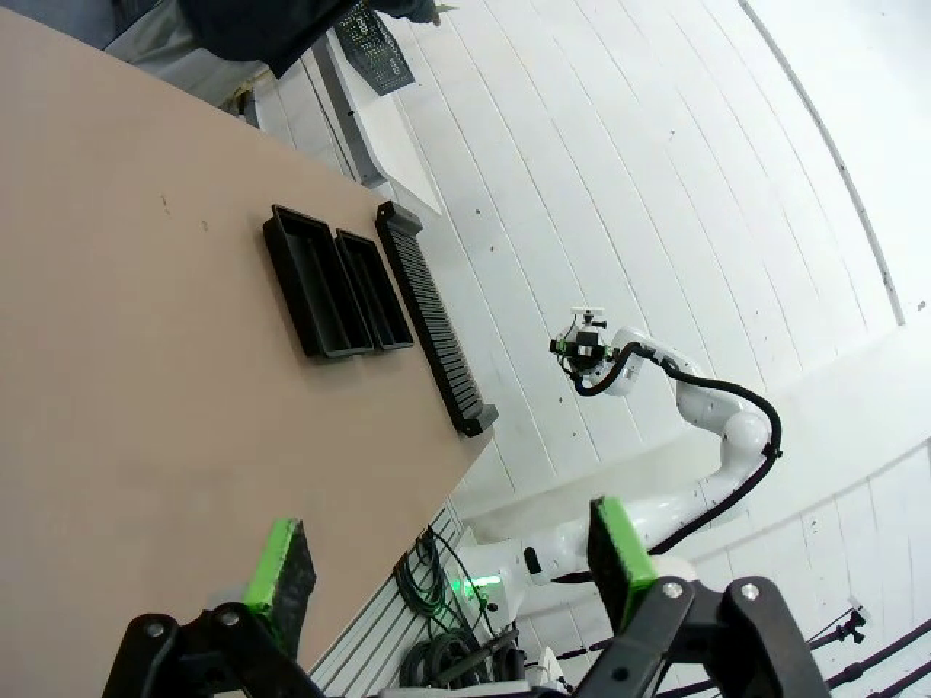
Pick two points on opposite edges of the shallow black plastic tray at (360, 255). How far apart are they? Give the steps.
True size ≈ 18.9 cm
Edge pixels: (351, 232), (397, 347)
Size in the image = √((397 - 351)² + (347 - 232)²) = 124 px
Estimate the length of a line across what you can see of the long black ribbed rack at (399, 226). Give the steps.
True size ≈ 47.7 cm
Edge pixels: (387, 202), (481, 432)
Size in the image = √((481 - 387)² + (432 - 202)²) = 248 px
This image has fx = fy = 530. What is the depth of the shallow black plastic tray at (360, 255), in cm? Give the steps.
Distance = focal length · true size / size in the image = 530 · 18.9 / 124 = 80.8 cm
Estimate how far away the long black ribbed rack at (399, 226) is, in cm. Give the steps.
Distance = focal length · true size / size in the image = 530 · 47.7 / 248 = 101.9 cm
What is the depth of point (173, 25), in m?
0.786
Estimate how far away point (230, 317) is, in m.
0.461
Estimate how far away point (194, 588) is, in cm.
29.9
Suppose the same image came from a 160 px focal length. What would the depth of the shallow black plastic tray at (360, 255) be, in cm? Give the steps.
Distance = focal length · true size / size in the image = 160 · 18.9 / 124 = 24.4 cm
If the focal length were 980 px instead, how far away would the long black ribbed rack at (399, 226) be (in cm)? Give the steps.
Distance = focal length · true size / size in the image = 980 · 47.7 / 248 = 188.5 cm
